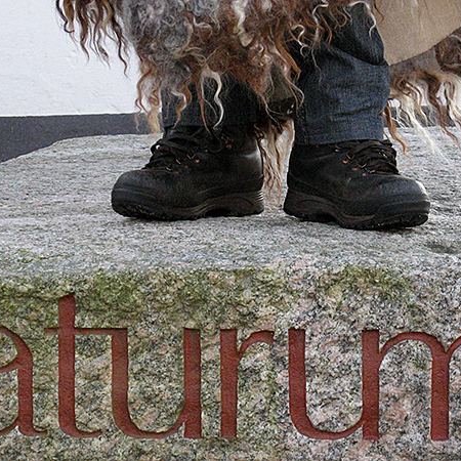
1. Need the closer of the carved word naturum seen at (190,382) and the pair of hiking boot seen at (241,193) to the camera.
That's the carved word naturum.
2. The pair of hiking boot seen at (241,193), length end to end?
0.50 m or so.
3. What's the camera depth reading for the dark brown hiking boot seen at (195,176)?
About 2.06 m.
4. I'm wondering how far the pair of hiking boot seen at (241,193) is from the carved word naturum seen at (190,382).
They're about 0.43 m apart.
